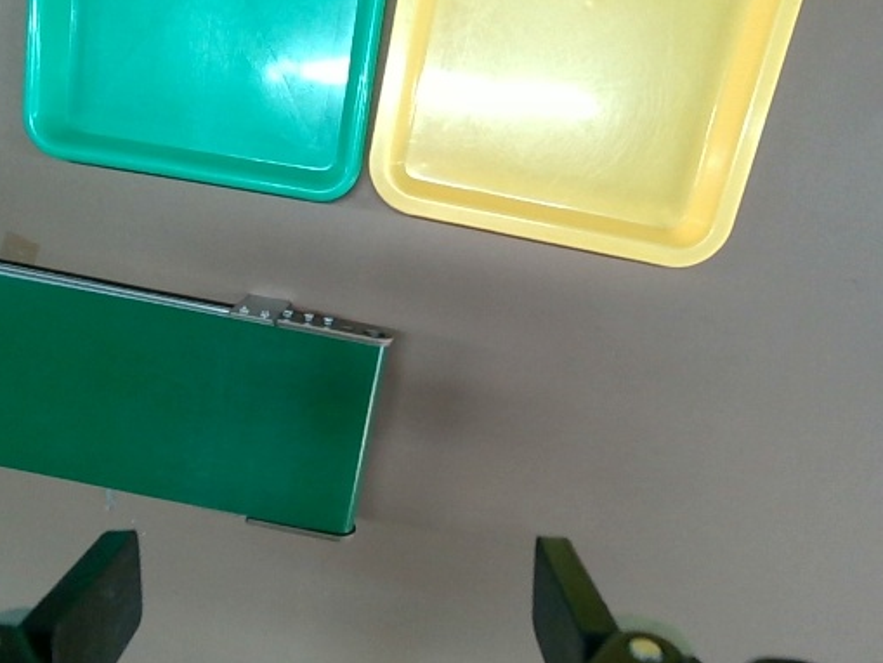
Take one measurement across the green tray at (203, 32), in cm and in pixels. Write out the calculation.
Real size ~ 25.2 cm
Edge pixels: (26, 30), (376, 45)
Apparent size = sqrt((376 - 26)**2 + (45 - 30)**2) = 350 px
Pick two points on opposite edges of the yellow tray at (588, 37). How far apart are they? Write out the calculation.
Real size ~ 26.2 cm
Edge pixels: (396, 13), (774, 81)
Apparent size = sqrt((774 - 396)**2 + (81 - 13)**2) = 384 px
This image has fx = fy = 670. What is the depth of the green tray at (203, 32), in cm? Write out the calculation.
Depth = focal length * real size / apparent size = 670 * 25.2 / 350 = 48.2 cm
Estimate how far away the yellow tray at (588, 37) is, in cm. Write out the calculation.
Depth = focal length * real size / apparent size = 670 * 26.2 / 384 = 45.7 cm
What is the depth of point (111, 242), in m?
0.53
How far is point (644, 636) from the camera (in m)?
0.11
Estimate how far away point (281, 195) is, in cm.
49.6
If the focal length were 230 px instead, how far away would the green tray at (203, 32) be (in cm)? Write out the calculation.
Depth = focal length * real size / apparent size = 230 * 25.2 / 350 = 16.6 cm
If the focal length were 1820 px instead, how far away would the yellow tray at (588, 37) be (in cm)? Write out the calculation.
Depth = focal length * real size / apparent size = 1820 * 26.2 / 384 = 124.2 cm
